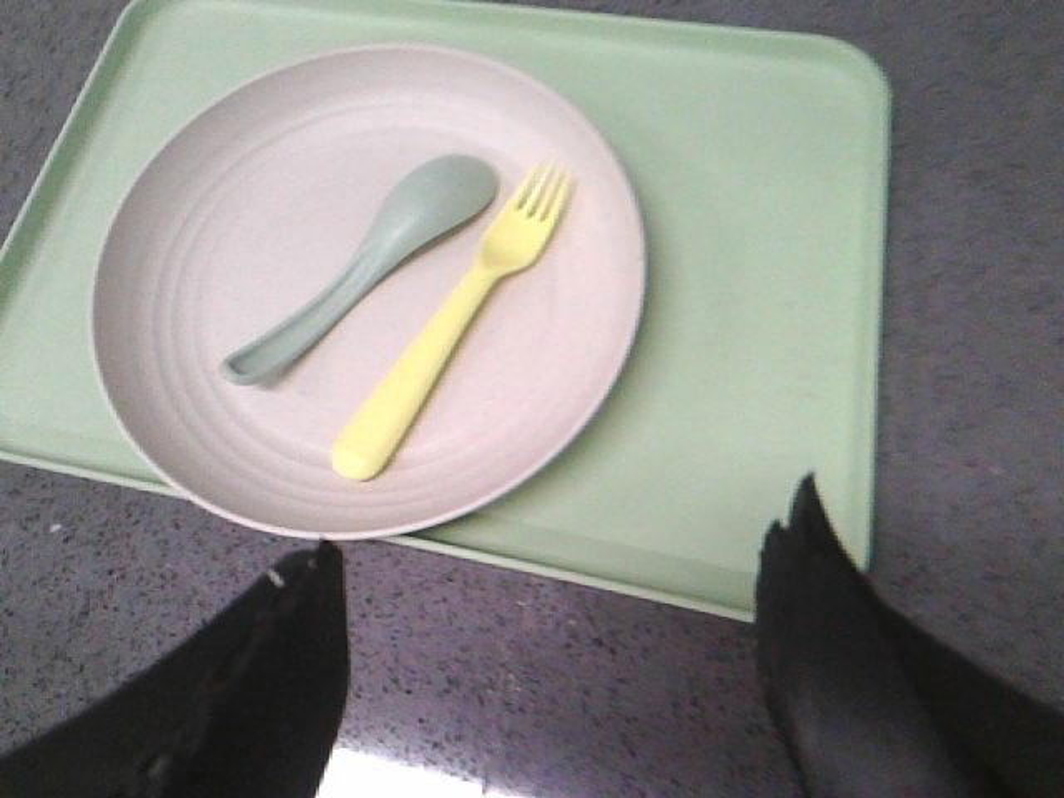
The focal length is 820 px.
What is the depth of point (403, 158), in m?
0.38
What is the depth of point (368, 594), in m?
0.31
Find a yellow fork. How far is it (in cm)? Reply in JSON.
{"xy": [516, 240], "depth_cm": 35.6}
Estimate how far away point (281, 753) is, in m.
0.09
